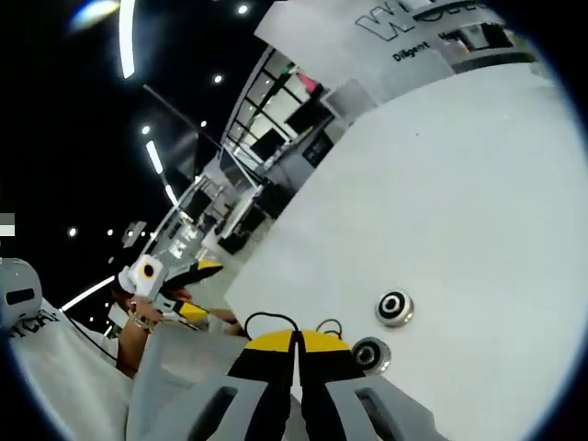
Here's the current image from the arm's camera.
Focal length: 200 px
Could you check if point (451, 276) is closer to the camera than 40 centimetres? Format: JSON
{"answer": true}
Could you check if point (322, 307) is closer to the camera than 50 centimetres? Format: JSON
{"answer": true}
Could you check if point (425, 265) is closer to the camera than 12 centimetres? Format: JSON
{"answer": false}
